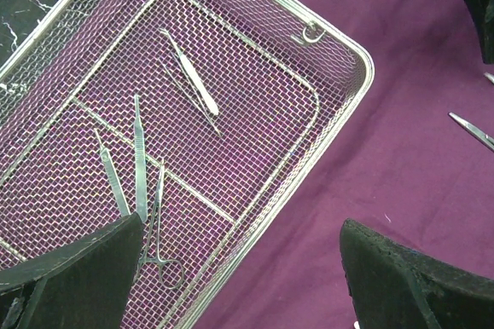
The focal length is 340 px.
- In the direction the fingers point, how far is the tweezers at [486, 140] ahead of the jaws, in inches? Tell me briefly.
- Around 6.8 inches to go.
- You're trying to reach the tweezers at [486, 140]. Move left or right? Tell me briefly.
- Going by the photo, right.
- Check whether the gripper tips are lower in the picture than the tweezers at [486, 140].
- Yes.
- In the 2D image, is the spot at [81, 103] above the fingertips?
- Yes.
